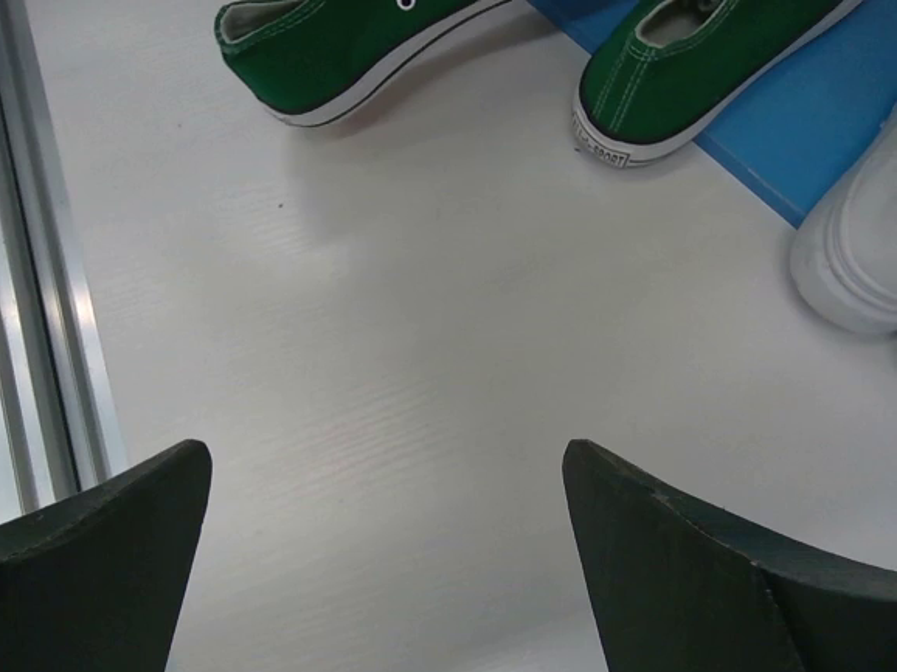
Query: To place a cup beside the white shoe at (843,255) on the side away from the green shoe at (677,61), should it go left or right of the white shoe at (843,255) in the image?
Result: right
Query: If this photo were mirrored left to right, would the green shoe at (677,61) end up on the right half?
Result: no
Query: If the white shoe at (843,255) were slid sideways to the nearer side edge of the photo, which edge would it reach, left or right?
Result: right
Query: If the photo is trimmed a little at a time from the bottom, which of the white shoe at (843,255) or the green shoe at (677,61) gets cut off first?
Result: the white shoe
